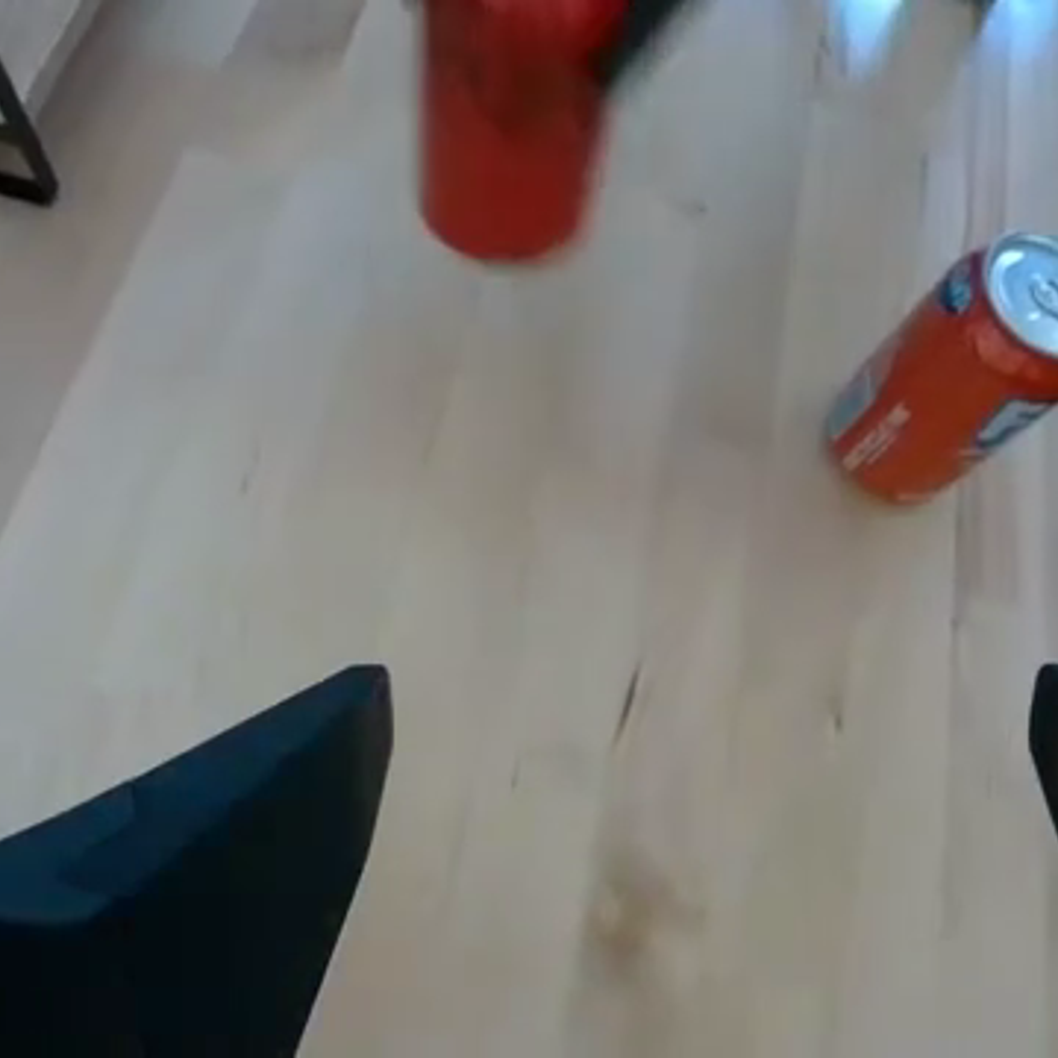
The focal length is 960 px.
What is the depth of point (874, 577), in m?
0.421
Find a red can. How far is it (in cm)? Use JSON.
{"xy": [994, 351], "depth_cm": 33.4}
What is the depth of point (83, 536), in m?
0.347
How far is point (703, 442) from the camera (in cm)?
42.5
